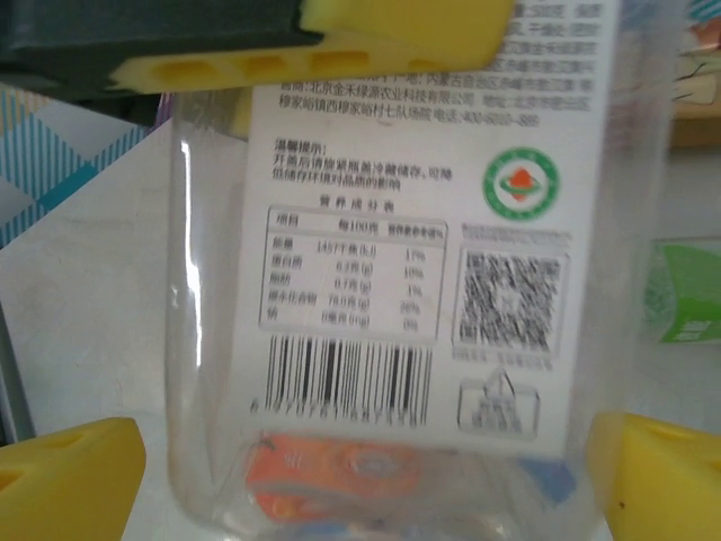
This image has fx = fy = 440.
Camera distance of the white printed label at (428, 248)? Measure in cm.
Roughly 7.5 cm from the viewpoint.
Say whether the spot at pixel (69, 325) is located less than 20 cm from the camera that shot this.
No.
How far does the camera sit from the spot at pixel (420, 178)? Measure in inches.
It's roughly 3.0 in from the lens.
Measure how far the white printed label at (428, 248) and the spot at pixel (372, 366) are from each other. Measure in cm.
About 2.3 cm apart.
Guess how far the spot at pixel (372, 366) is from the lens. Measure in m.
It's 0.078 m away.
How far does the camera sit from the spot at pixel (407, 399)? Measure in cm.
Roughly 7.8 cm.
